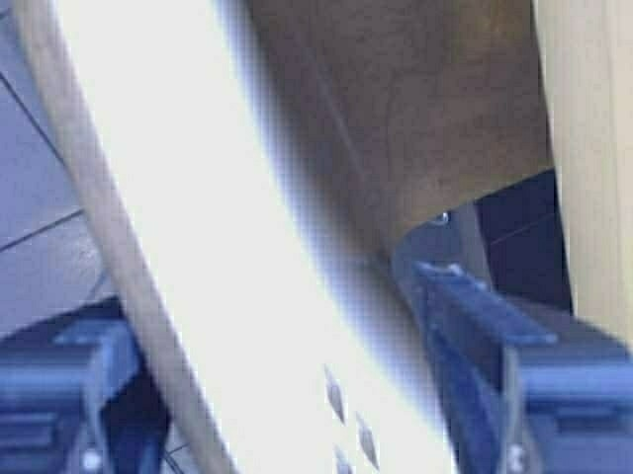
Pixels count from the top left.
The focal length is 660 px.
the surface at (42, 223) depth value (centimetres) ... 93
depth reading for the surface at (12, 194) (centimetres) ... 89
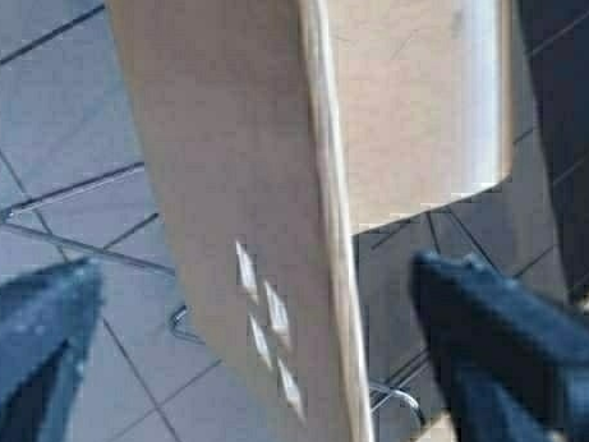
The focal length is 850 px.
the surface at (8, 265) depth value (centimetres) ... 100
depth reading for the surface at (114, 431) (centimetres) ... 116
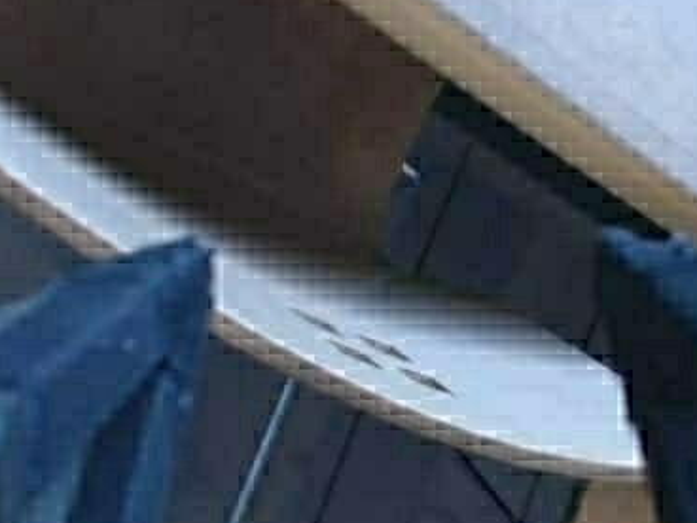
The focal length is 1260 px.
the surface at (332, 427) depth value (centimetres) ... 141
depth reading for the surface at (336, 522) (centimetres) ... 143
